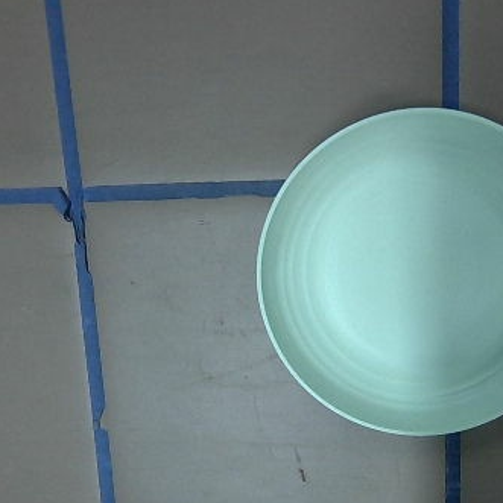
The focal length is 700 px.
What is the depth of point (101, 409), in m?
0.49
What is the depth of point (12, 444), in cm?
49.5
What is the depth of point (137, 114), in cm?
44.0
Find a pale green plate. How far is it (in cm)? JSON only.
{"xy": [426, 269], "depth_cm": 44.7}
